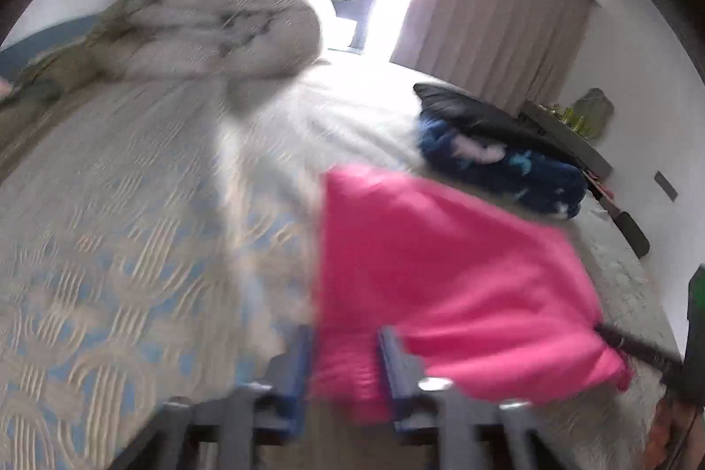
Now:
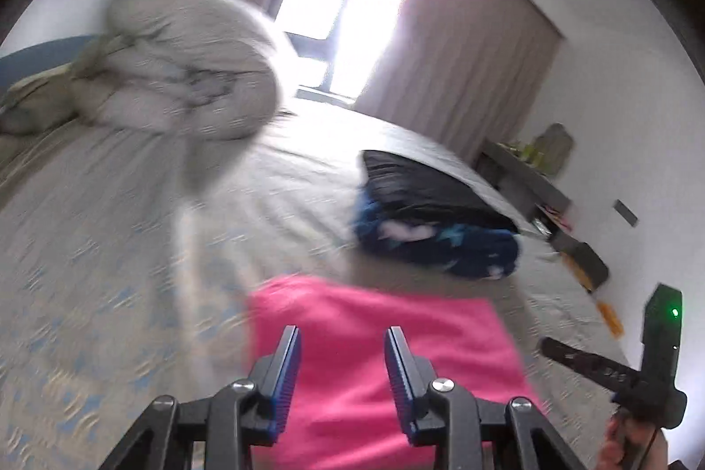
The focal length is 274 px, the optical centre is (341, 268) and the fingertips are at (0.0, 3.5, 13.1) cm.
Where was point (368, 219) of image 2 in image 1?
[434, 135]
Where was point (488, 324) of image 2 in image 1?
[566, 258]
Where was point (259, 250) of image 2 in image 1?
[316, 159]
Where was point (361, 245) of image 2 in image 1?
[428, 164]
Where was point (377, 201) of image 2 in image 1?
[442, 119]
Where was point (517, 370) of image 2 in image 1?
[597, 310]
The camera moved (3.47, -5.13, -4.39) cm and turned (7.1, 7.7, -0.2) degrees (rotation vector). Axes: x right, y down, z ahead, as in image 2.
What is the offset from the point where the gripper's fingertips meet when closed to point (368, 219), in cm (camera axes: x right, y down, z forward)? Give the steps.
In image 1: (434, 135)
Lens distortion: too large to triangulate
Depth ≈ 33.8 cm
Right of the camera = (x - centre x) × depth / focal length = (368 - 341) × 33.8 / 274 = 3.3 cm
Down from the camera = (y - centre y) × depth / focal length = (219 - 268) × 33.8 / 274 = -6.0 cm
Offset = (right, down, depth) - fingertips = (3.3, -6.0, 33.8) - (0.0, 3.5, 13.1) = (3.3, -9.5, 20.7) cm
If I closed now, would that point be between the fingertips? no
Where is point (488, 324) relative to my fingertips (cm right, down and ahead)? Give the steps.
In image 1: (566, 258)
Lens distortion: too large to triangulate
Depth ≈ 30.5 cm
Right of the camera ≈ 18.5 cm
Down from the camera ≈ 7.0 cm
Offset = (right, down, depth) - fingertips = (18.5, 7.0, 30.5) - (0.0, 3.5, 13.1) = (18.5, 3.5, 17.4) cm
If I closed now, would that point be between the fingertips? no
